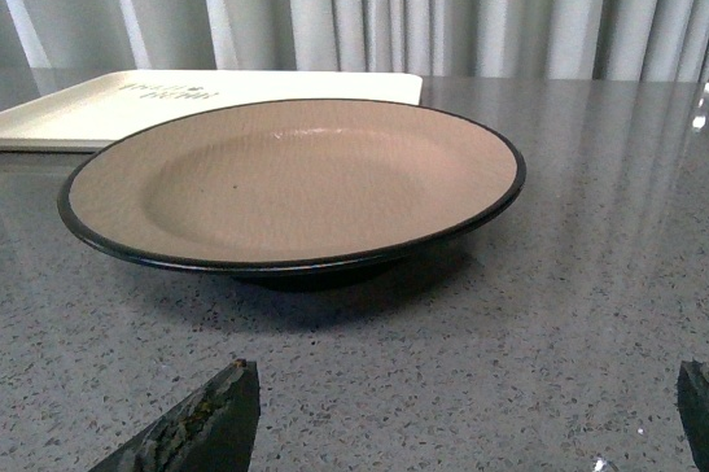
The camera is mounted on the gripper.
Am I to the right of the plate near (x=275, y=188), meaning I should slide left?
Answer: Yes.
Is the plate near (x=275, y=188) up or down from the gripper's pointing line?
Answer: Down.
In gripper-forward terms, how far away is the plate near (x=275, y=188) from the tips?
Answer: 211 millimeters.
